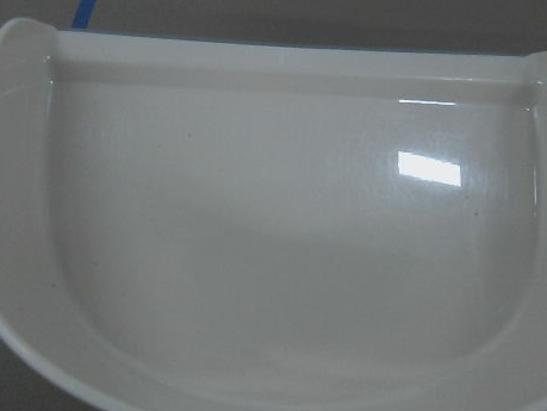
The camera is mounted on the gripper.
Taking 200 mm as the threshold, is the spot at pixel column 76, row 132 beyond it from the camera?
Yes.
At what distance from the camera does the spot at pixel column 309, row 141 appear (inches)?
10.6 in.
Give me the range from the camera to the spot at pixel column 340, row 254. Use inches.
9.7 in.
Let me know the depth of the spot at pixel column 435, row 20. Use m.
0.379 m.
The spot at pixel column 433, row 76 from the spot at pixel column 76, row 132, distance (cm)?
18.3 cm.
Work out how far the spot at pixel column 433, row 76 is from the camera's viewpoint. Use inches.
11.0 in.
